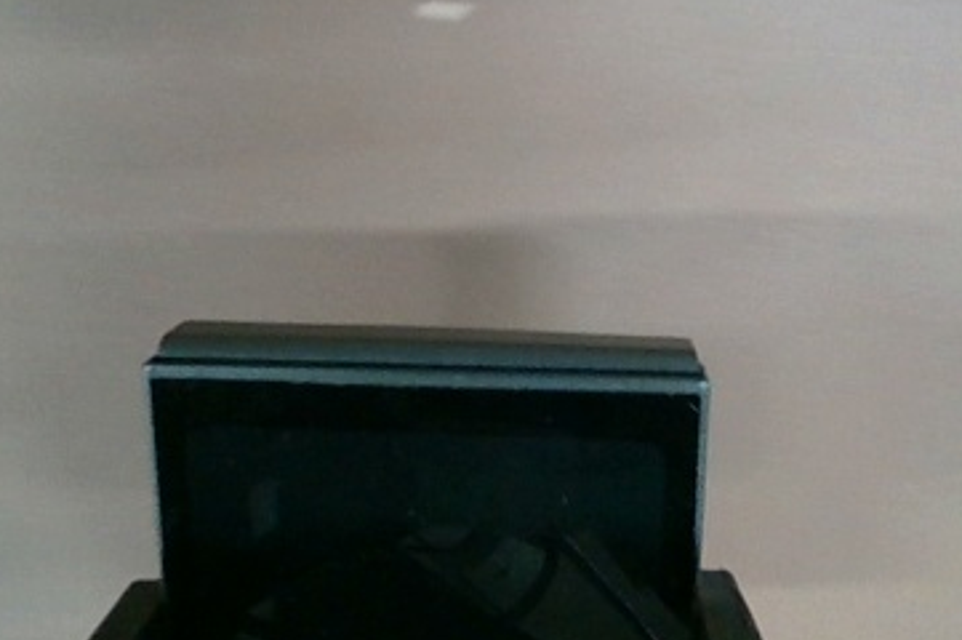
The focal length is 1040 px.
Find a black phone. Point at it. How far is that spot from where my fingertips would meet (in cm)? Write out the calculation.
Where the fingertips would meet: pixel (431, 609), depth ~ 16.4 cm
Black phone: pixel (430, 534), depth ~ 13.2 cm
Forward = object depth - fingertip depth = 13.2 - 16.4 = -3.2 cm
Right of the fingertips ~ 0.2 cm
Down from the fingertips ~ -2.1 cm
Straight-line distance = sqrt(forward**2 + right**2 + down**2) = sqrt((-3.2)**2 + 0.2**2 + (-2.1)**2) = 3.8 cm
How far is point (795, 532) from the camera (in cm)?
21.9
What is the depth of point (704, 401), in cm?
12.6
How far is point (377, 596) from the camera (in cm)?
13.5
